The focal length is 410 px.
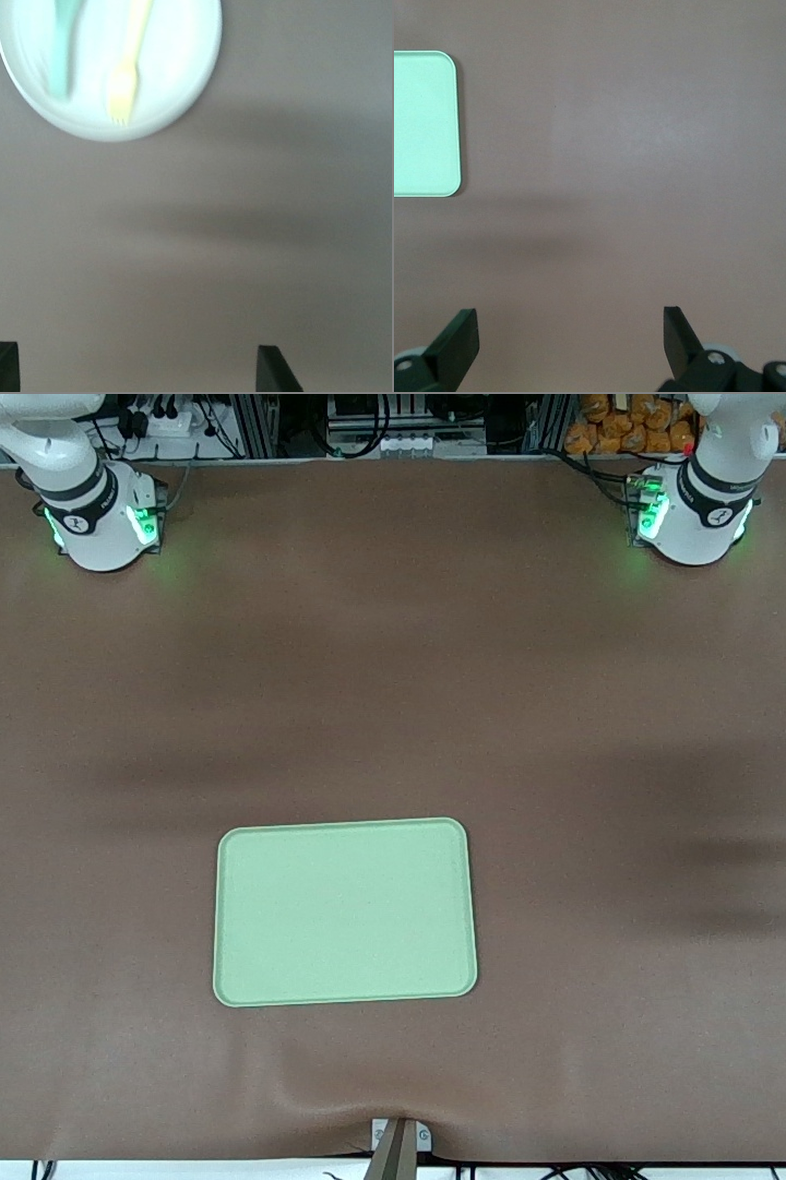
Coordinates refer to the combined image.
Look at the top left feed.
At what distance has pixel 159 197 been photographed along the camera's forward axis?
415 mm

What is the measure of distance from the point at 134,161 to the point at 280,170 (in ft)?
0.481

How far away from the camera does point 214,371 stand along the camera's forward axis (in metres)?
0.463

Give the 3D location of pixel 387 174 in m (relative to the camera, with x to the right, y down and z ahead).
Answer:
(0.190, -0.021, 0.420)

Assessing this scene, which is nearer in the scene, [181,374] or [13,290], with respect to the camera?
[13,290]

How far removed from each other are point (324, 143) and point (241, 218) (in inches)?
4.32

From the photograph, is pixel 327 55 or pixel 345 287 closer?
pixel 327 55

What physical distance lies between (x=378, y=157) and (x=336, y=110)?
0.211 ft

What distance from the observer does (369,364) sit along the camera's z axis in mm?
469

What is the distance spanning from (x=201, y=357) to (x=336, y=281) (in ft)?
0.566

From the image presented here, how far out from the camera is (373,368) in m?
0.470

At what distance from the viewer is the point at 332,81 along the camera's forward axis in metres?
0.397

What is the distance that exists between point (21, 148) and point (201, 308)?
25.5cm

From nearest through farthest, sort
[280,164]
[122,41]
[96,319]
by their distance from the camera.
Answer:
[122,41] → [280,164] → [96,319]

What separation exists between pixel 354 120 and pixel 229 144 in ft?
0.404

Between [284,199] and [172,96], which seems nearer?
[172,96]

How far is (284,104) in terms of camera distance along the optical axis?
40.0 centimetres

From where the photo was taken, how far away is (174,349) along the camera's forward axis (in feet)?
1.493

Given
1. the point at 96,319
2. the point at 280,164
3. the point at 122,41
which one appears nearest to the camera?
the point at 122,41

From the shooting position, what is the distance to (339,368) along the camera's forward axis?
1.538 feet

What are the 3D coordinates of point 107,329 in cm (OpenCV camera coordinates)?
(-10.1, 15.1, 44.5)

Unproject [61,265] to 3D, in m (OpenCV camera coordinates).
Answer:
(-0.147, 0.075, 0.426)

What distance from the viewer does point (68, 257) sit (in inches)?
16.73
